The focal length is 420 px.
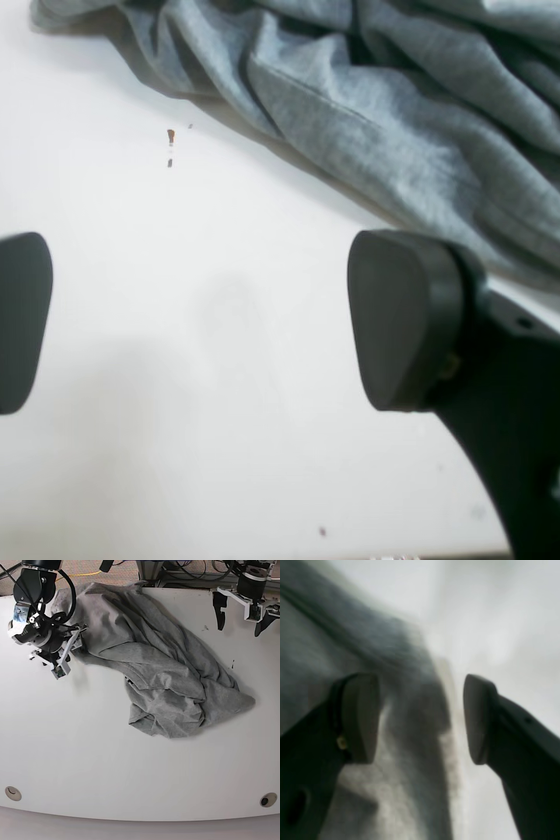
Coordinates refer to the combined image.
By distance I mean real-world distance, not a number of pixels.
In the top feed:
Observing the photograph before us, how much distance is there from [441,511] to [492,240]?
0.357ft

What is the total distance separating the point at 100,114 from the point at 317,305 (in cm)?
14.5

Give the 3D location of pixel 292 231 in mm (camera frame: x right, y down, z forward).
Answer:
(4, -21, 191)

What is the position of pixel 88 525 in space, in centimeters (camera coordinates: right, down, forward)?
(-6.9, 8.8, 14.1)

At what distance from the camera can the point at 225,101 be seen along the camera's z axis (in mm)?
215

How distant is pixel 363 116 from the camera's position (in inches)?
7.72

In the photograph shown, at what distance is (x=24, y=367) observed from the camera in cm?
8.1

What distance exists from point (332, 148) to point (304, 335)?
86 mm

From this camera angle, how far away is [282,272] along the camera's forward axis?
0.601 feet

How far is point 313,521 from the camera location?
0.492 feet

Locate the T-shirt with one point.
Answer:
[484, 117]

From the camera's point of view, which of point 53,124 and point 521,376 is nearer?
point 521,376

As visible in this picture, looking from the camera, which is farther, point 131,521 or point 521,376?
point 131,521

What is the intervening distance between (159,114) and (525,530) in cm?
20.9

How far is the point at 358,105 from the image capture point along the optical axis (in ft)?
0.654

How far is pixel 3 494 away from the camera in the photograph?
0.140 meters

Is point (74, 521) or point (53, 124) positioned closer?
point (74, 521)

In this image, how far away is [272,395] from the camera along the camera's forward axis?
0.164 metres
